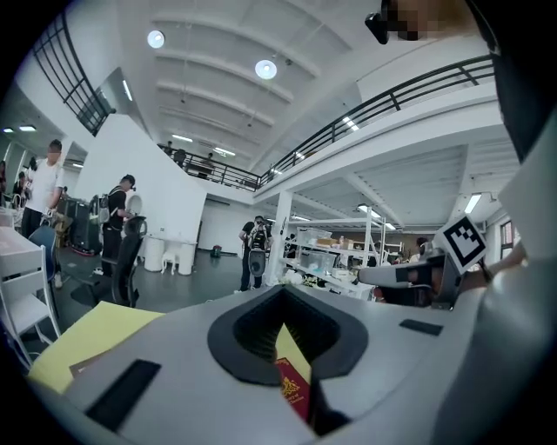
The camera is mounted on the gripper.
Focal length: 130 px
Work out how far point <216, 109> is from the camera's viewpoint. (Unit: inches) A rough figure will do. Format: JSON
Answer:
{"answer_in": 176}
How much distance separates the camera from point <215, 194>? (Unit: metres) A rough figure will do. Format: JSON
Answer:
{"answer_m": 4.51}
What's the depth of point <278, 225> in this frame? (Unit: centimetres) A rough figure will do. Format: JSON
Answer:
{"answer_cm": 314}
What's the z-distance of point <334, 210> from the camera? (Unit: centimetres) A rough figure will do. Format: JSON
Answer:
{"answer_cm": 480}
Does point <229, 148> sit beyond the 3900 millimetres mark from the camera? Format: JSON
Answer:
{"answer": true}
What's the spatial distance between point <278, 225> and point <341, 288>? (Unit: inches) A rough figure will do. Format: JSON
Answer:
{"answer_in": 78}
